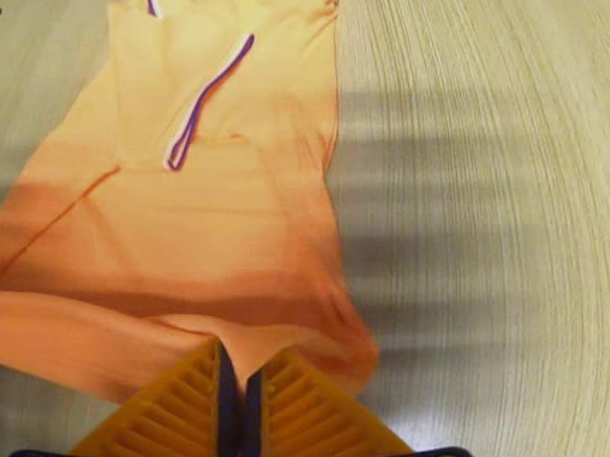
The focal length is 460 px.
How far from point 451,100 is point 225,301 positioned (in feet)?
0.76

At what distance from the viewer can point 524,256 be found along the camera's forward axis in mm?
273

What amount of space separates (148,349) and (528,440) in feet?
0.76

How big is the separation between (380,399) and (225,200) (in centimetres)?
18.1

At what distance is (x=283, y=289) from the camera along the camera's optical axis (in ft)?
0.92

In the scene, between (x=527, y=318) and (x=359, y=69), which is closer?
(x=527, y=318)

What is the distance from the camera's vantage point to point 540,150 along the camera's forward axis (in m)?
0.30

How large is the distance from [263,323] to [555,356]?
0.19 metres

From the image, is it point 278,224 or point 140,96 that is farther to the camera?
point 140,96

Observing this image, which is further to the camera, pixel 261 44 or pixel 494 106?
pixel 261 44

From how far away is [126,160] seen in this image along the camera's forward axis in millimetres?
322

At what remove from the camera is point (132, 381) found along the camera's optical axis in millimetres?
171

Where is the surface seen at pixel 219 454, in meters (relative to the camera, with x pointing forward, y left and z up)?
(0.091, 0.017, -0.060)

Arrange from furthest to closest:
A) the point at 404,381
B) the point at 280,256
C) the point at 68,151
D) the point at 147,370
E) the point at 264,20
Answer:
the point at 264,20 → the point at 68,151 → the point at 280,256 → the point at 404,381 → the point at 147,370

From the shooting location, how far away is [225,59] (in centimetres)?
35.3

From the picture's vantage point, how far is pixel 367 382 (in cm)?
25.7

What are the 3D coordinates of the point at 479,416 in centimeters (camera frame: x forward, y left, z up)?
(23.8, -10.8, -13.1)

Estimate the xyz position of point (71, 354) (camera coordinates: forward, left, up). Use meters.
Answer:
(0.176, 0.100, -0.068)

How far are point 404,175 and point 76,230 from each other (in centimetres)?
24.2

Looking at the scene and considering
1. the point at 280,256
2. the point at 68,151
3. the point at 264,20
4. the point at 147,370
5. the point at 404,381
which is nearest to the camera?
the point at 147,370

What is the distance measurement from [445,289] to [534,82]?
0.20 m

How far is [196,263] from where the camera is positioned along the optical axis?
0.29 meters

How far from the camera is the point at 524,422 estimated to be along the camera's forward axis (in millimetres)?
231
